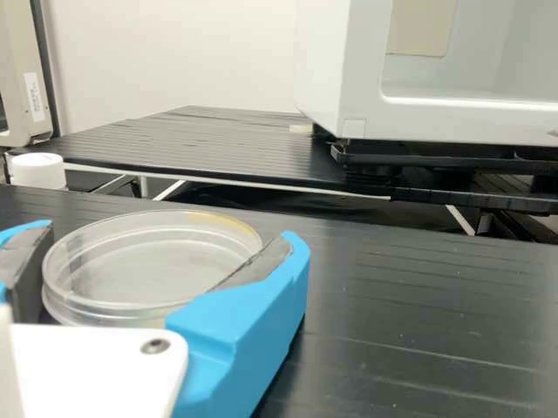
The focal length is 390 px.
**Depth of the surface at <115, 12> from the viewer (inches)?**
45.2 in

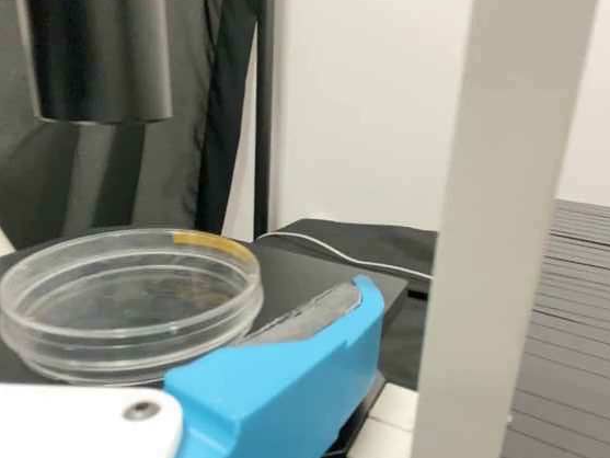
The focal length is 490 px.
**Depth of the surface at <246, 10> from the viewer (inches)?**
41.9 in

